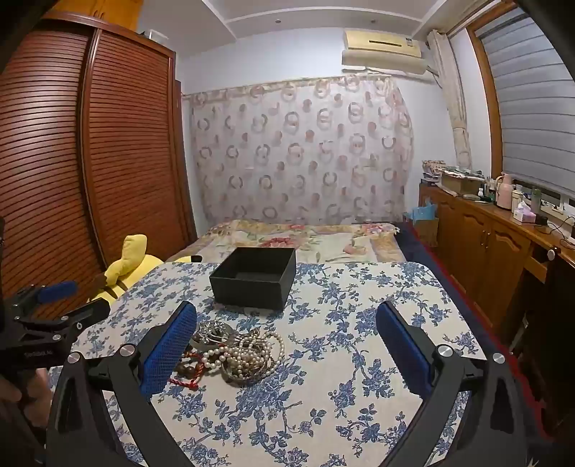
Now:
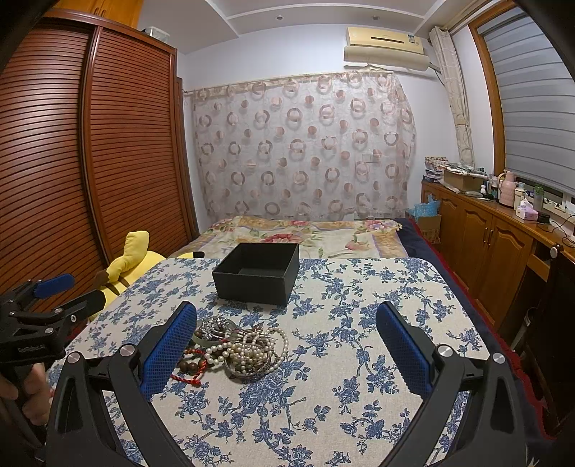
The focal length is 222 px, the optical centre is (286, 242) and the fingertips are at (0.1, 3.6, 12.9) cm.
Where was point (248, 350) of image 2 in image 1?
[244, 354]
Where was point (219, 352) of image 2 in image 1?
[216, 356]
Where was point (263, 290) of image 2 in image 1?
[260, 295]
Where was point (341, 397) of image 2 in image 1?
[337, 401]
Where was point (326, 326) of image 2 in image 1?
[322, 330]
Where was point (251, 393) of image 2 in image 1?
[247, 397]
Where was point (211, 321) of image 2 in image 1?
[208, 326]
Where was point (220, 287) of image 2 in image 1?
[217, 292]
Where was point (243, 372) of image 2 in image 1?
[239, 376]
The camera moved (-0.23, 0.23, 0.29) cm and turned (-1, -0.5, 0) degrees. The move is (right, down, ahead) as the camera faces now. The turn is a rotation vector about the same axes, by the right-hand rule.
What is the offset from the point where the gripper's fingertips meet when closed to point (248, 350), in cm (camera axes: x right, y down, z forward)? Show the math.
Match in image 1: (244, 354)
Lens distortion: too large to triangulate
Estimated depth ≈ 24.8 cm
Right of the camera ≈ -4.7 cm
Down from the camera ≈ 13.3 cm
From the fingertips = (right, down, depth) − fingertips = (-4.7, 13.3, 24.8) − (0.1, 3.6, 12.9) = (-4.8, 9.7, 11.9) cm
Between the fingers? no
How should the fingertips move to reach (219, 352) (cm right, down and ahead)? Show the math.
Match in image 1: (216, 356)
Lens distortion: too large to triangulate
Estimated depth ≈ 25.1 cm
Right of the camera ≈ -8.6 cm
Down from the camera ≈ 14.2 cm
From the fingertips = (right, down, depth) − fingertips = (-8.6, 14.2, 25.1) − (0.1, 3.6, 12.9) = (-8.7, 10.6, 12.2) cm
Between the fingers? no
